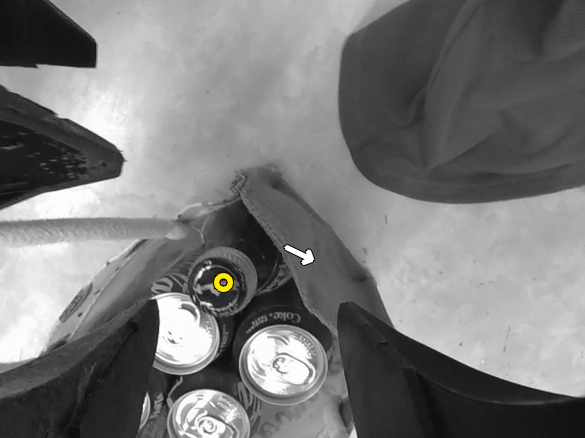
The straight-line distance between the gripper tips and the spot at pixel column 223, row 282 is 18 mm.
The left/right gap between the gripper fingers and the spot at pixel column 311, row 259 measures 34 mm right.
